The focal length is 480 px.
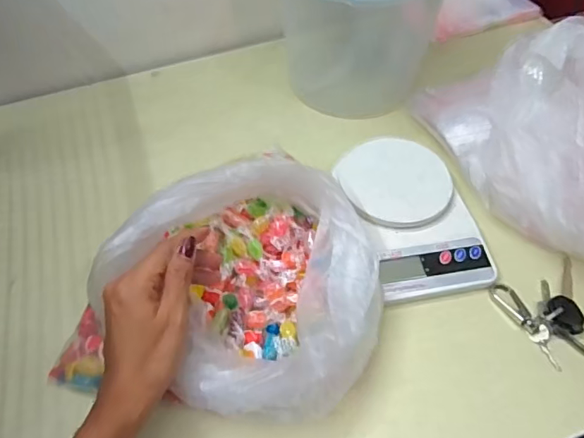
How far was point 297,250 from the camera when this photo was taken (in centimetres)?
47.4

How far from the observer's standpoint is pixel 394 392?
1.388 feet

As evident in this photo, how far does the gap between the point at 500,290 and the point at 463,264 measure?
1.55 inches

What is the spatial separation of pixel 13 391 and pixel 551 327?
47.4 cm

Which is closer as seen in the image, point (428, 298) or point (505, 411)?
point (505, 411)

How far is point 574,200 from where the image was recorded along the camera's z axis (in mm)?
453

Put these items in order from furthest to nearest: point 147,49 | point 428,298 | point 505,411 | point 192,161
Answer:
point 147,49 > point 192,161 > point 428,298 > point 505,411

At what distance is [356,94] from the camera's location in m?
0.644

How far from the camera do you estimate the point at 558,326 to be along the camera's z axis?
45.1cm

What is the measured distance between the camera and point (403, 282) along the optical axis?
467 mm

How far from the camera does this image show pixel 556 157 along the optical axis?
0.464 m

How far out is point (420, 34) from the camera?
582 millimetres

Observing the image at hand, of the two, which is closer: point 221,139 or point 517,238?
point 517,238

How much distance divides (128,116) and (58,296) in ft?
0.878

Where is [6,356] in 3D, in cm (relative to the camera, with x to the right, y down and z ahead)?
(-26.1, 12.4, 43.8)

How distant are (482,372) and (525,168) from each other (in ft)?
0.649

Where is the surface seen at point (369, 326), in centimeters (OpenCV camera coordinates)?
(6.1, 8.5, 40.1)

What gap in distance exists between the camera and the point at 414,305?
18.09 inches

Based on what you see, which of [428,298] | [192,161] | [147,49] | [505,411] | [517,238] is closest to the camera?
[505,411]

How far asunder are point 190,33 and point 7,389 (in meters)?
0.505

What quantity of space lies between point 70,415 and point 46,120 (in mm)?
403

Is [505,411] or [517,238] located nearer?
[505,411]

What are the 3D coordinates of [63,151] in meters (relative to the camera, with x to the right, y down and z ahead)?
(-0.292, -0.086, 0.595)
